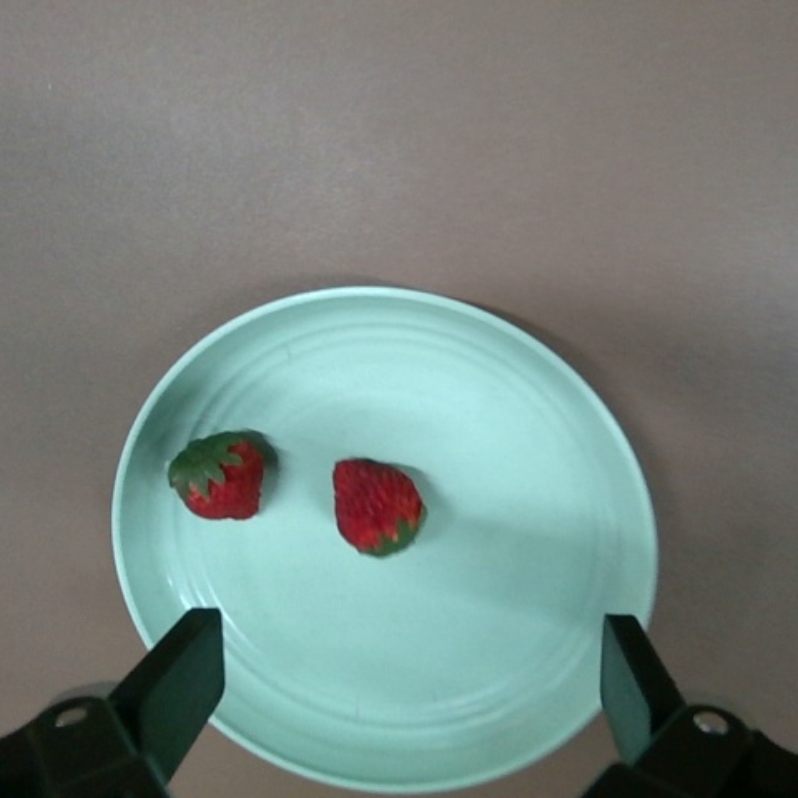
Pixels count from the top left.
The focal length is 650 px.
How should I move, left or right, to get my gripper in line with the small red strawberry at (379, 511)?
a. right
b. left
b

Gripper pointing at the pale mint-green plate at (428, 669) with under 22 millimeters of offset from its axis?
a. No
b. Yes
a

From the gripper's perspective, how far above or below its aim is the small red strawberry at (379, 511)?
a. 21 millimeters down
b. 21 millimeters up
b

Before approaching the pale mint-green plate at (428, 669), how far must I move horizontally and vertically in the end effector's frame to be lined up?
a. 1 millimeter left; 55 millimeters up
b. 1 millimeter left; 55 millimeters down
b

